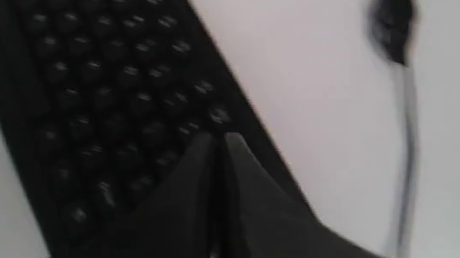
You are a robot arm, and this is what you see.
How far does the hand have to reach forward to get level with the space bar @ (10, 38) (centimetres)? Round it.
Something like 16 cm.
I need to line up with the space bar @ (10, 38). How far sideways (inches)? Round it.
Estimate: 5 in to the left.
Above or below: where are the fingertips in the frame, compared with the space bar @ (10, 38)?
The fingertips appear below the space bar @ (10, 38) in the frame.
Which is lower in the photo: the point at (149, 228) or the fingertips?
The point at (149, 228) is lower in the photo.
